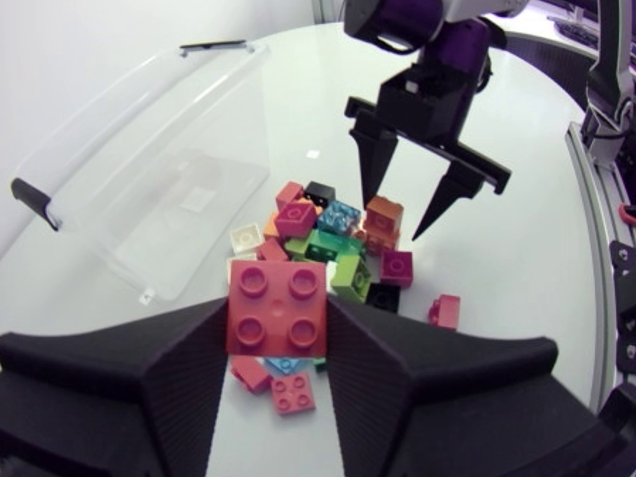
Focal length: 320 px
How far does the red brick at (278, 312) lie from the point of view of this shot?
Roughly 9.7 centimeters

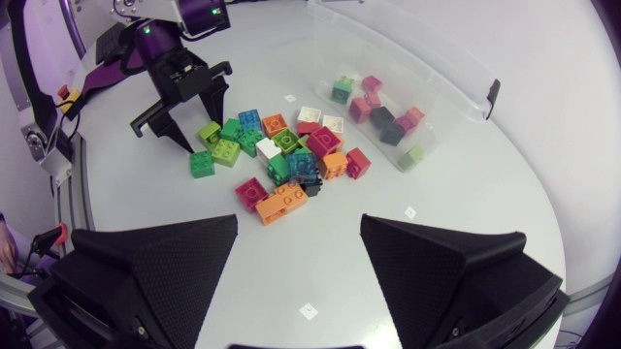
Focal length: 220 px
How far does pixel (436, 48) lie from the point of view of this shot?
Roughly 29.2 centimeters

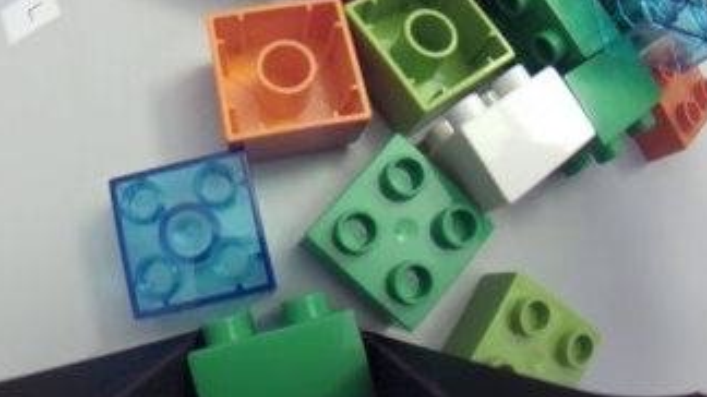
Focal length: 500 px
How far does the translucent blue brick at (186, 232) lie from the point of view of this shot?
Roughly 9.9 centimeters

